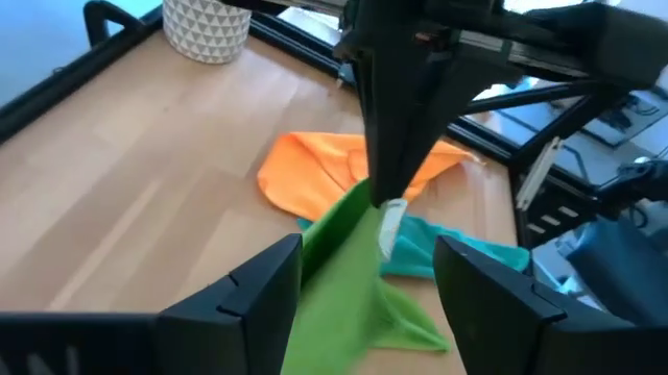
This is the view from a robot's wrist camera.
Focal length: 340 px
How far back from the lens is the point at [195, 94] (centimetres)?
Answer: approx. 50.9 centimetres
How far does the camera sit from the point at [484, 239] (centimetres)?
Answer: approx. 57.7 centimetres
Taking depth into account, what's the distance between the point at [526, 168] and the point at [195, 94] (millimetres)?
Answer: approx. 650 millimetres
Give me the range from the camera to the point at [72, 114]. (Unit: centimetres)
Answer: approx. 41.4 centimetres
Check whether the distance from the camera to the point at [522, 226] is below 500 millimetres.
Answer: no
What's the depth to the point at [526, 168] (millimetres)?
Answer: approx. 704 millimetres
